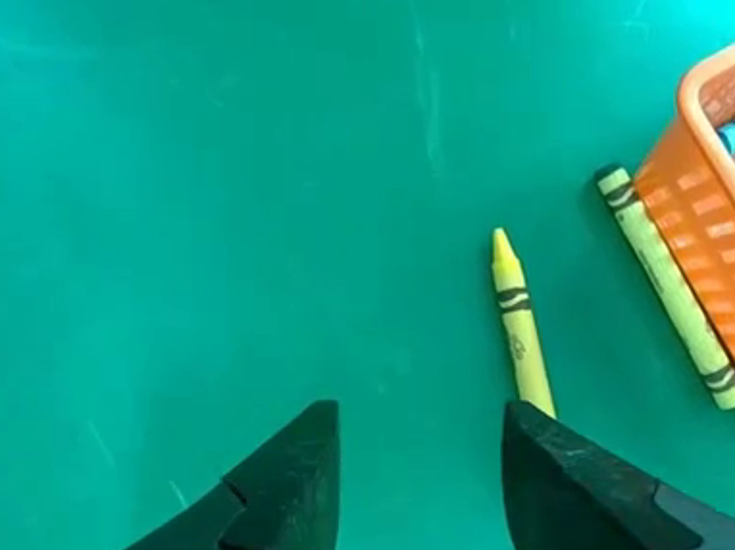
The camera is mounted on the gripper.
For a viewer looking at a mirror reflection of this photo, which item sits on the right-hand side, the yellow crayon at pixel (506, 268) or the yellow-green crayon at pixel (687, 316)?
The yellow crayon

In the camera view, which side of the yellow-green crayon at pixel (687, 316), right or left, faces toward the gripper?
Left

